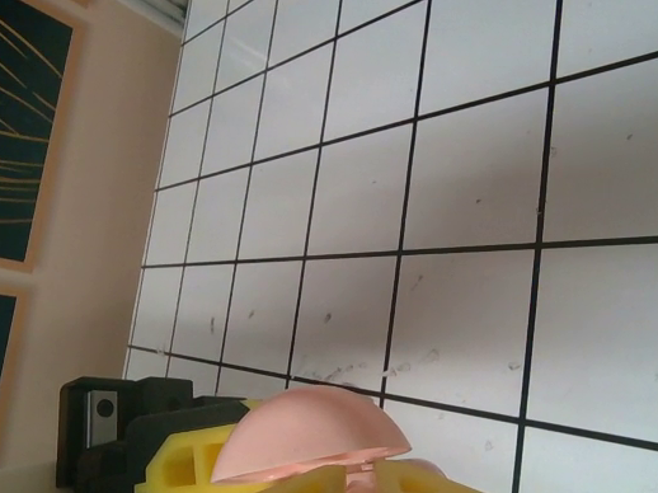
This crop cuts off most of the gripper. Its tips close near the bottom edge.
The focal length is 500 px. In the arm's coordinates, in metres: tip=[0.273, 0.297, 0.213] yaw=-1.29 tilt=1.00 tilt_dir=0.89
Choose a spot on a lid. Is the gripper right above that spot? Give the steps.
Lid: at (308, 427)
Going straight down, the gripper lands at: (645, 464)
Gap right in the image ≈ -0.011 m
Gap up in the image ≈ 0.012 m
Image right, in the arm's axes = (cos(yaw), sin(yaw)) = (cos(-1.29), sin(-1.29)) = (0.277, -0.961)
Image up, in the arm's axes = (-sin(yaw), cos(yaw)) = (0.961, 0.277)
Move = gap right × image right + gap up × image up = -0.011 × (0.277, -0.961) + 0.012 × (0.961, 0.277) = (0.008, 0.014) m
Target = tip + move = (0.273, 0.297) + (0.008, 0.014) = (0.281, 0.311) m
Length of the move = √(0.008² + 0.014²) = 0.016 m
Lined up (within 0.02 m)? 0.016 < 0.02, so yes
